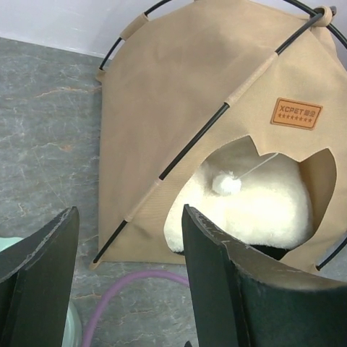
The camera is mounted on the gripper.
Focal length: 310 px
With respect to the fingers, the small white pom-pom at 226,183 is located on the right.
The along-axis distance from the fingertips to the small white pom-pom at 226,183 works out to 20.2 cm.
